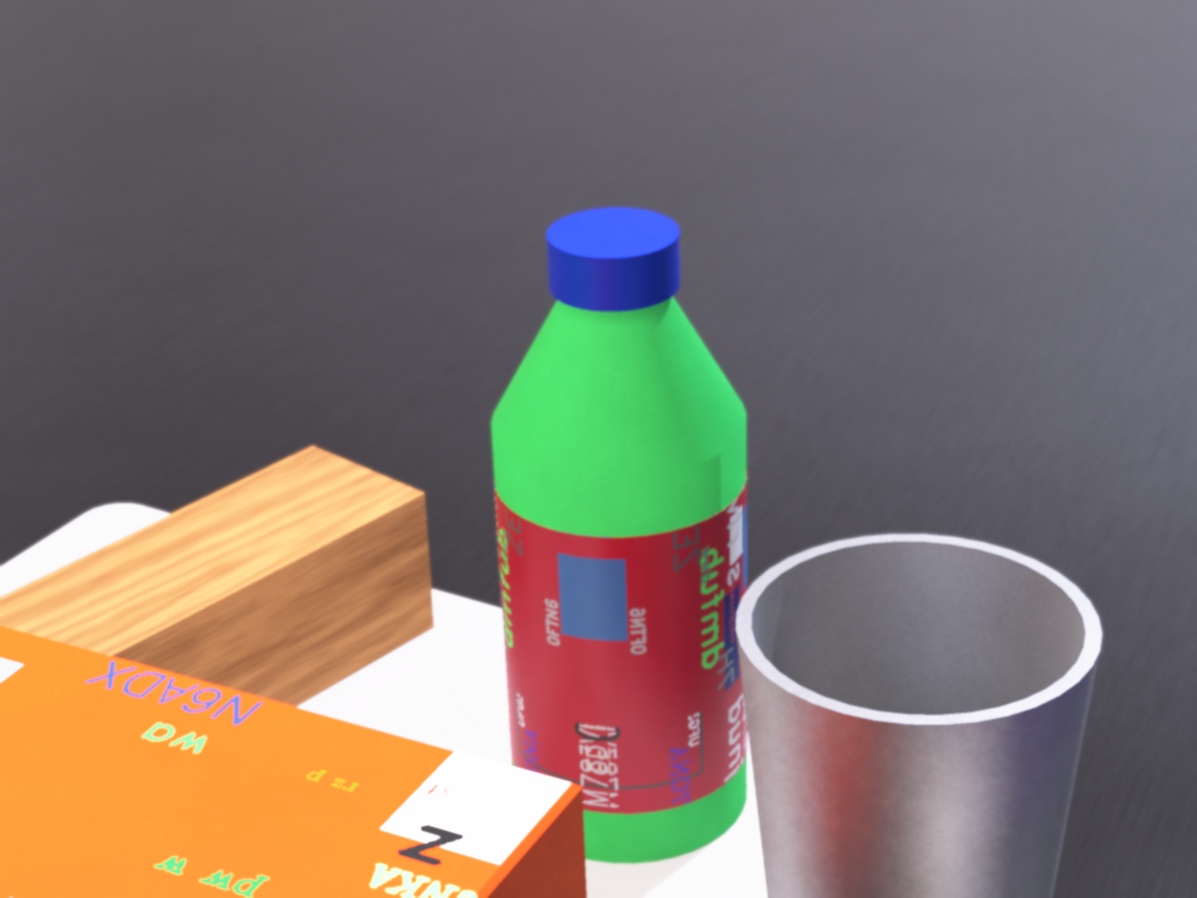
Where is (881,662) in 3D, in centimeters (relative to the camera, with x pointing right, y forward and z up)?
(6.0, 50.1, -4.5)

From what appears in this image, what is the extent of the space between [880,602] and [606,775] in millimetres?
104

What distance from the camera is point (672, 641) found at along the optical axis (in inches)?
21.79

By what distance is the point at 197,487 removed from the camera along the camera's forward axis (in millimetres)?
765

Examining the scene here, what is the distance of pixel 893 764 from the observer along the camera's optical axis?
43.7 cm

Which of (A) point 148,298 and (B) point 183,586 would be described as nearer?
(B) point 183,586

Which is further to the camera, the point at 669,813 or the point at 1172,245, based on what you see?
the point at 1172,245

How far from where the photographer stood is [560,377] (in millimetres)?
536

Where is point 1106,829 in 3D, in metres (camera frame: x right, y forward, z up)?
(0.126, 0.588, -0.095)

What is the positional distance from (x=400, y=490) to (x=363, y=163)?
39.3cm

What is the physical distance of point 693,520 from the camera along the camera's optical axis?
54.2 centimetres

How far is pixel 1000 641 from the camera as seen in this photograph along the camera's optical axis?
0.490 m

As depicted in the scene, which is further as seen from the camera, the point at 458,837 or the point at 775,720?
the point at 775,720

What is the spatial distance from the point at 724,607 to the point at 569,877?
0.280 m

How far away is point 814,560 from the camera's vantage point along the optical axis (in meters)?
0.486

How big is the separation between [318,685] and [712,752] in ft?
0.426

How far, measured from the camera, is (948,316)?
866 millimetres
